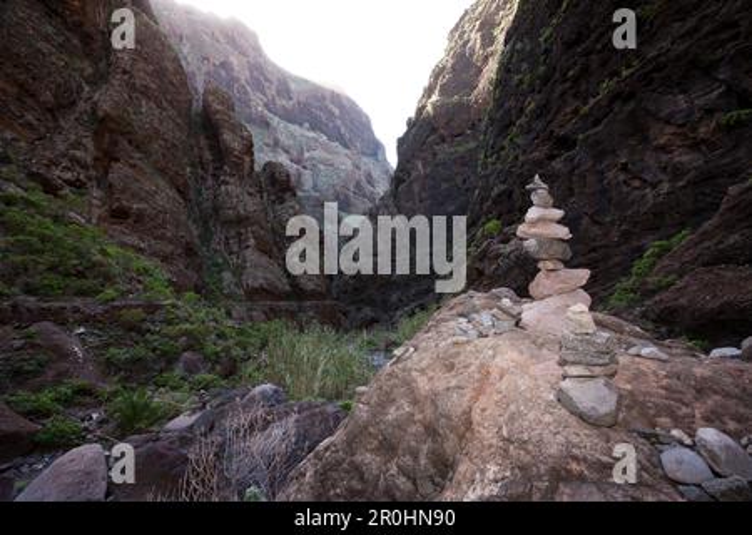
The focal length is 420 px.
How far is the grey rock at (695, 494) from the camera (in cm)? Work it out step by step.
Endpoints: (677, 486), (714, 500)
Actual span ≈ 21.5 cm
Apparent span = sqrt((714 - 677)^2 + (500 - 486)^2) = 40 px
Depth = focal length * actual span / apparent span = 420 * 21.5 / 40 = 225.8 cm
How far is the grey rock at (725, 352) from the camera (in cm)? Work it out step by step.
Endpoints: (710, 352), (741, 352)
Actual span ≈ 33.2 cm
Apparent span = 741 - 710 = 31 px
Depth = focal length * actual span / apparent span = 420 * 33.2 / 31 = 449.8 cm
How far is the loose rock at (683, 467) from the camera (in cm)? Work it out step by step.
Endpoints: (661, 464), (708, 465)
Actual span ≈ 27.2 cm
Apparent span = sqrt((708 - 661)^2 + (465 - 464)^2) = 47 px
Depth = focal length * actual span / apparent span = 420 * 27.2 / 47 = 243.1 cm
